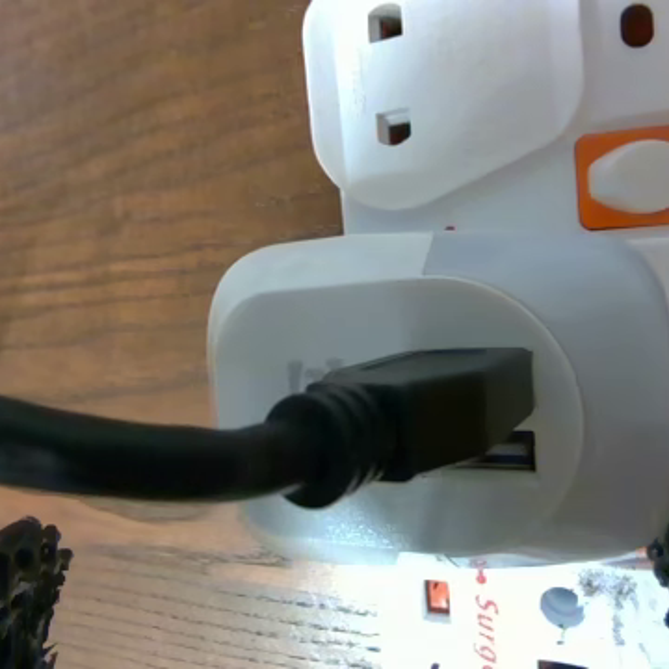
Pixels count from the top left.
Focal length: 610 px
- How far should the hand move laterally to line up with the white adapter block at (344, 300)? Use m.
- Looks like 0.002 meters to the right.
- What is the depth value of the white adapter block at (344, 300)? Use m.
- The depth is 0.080 meters.
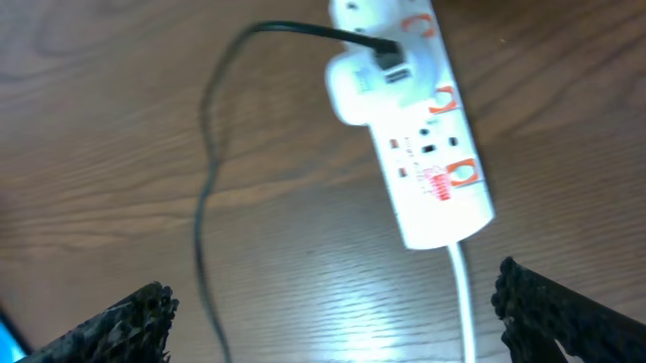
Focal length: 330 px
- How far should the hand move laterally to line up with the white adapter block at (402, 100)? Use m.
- Looks like 0.052 meters to the right.
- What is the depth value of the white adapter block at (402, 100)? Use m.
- The depth is 0.209 meters.
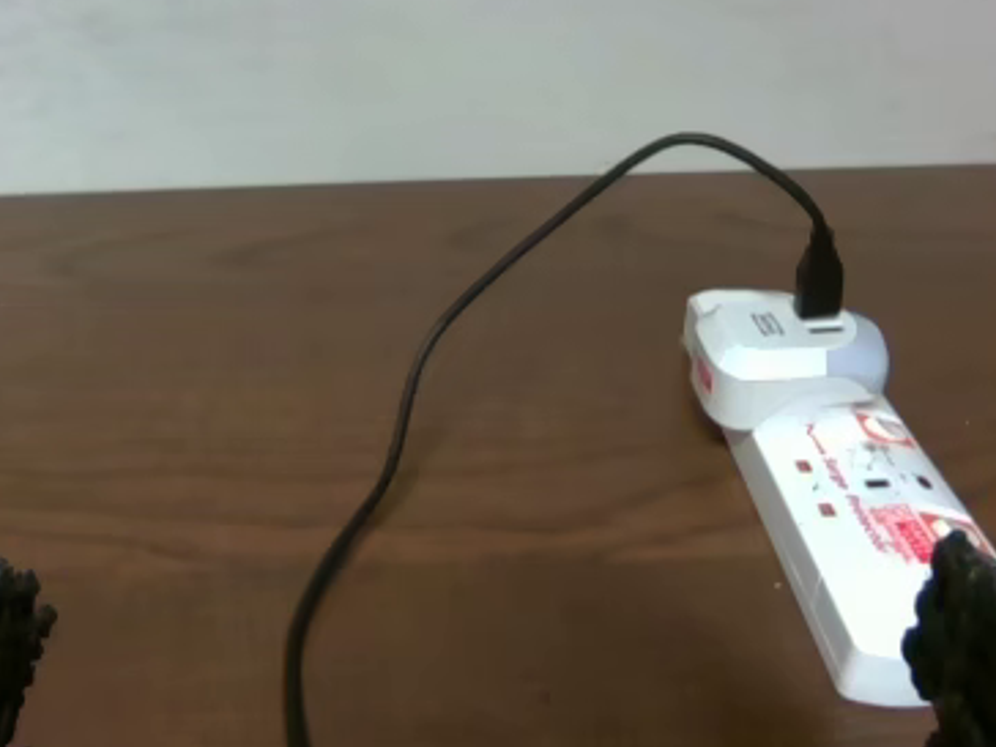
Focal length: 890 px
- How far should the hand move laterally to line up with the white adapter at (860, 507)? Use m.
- Looks like 0.137 meters to the right.
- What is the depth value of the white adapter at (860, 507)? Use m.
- The depth is 0.302 meters.
